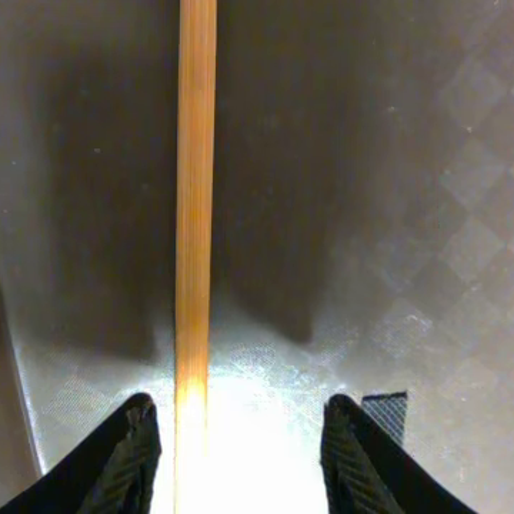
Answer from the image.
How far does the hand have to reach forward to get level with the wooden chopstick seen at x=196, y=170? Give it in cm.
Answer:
2.5 centimeters.
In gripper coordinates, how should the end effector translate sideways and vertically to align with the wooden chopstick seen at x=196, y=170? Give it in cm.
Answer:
Left: 0.7 centimeters and up: 4.6 centimeters.
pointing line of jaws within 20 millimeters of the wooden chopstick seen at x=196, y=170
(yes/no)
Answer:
No.
